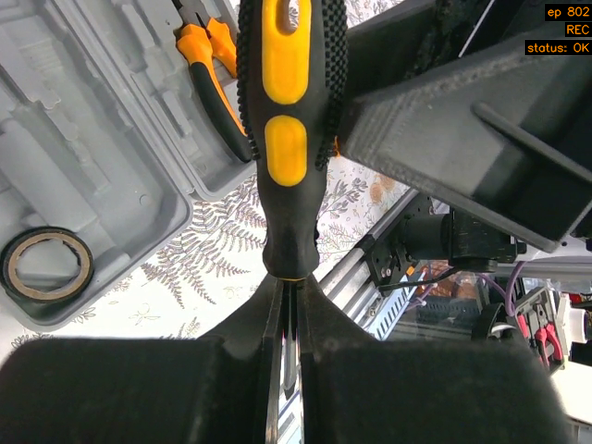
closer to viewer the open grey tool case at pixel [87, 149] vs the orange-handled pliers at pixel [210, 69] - The open grey tool case.
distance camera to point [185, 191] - 25.5 cm.
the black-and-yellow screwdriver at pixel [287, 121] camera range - 8.1 cm.
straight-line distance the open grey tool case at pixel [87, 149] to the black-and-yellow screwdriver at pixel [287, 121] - 19.5 cm.
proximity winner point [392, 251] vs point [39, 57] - Point [39, 57].
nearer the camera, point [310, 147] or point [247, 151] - Point [310, 147].
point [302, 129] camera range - 8.2 cm.
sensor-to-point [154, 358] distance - 3.3 cm.
